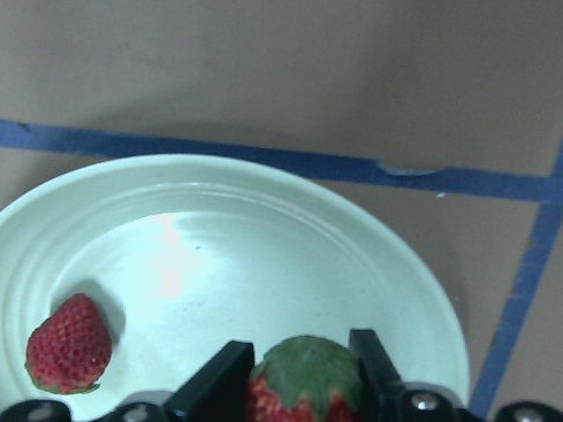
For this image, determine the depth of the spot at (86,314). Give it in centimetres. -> 19.8
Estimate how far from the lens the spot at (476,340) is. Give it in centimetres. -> 21.9
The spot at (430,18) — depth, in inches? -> 6.6
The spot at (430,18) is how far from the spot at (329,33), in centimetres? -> 3.0
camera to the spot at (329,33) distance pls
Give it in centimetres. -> 17.0
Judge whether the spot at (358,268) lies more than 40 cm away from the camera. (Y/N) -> N.
